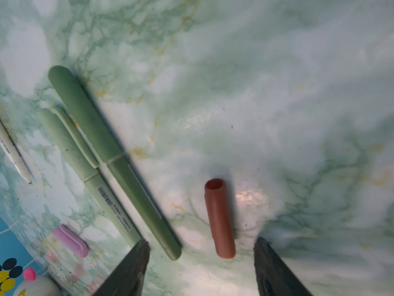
Shift the hand to face the short brown plastic cap at (220, 219): how much over and up or down in inches? Answer: right by 0.4 inches; up by 0.7 inches
